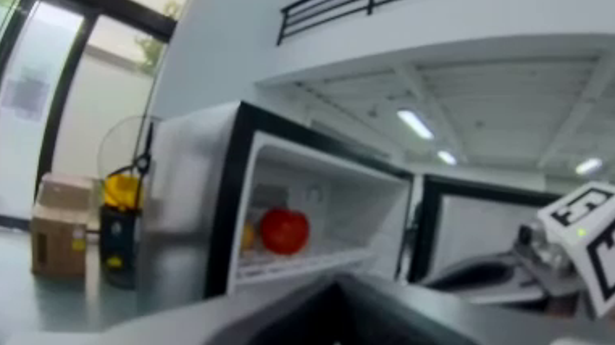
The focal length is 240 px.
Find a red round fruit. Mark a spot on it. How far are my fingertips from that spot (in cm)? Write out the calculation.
Where the fingertips would meet: at (349, 266), depth ≈ 11.0 cm
Red round fruit: at (283, 228), depth ≈ 35.0 cm
Ahead = object depth - fingertip depth = 35.0 - 11.0 = 24.0 cm
Right of the fingertips ≈ -8.2 cm
Down from the fingertips ≈ 5.7 cm
Straight-line distance = √(ahead² + right² + down²) = √(24.0² + (-8.2)² + 5.7²) = 26.0 cm
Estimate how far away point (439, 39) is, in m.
1.684
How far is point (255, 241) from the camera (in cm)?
36.9
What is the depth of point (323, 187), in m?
0.581
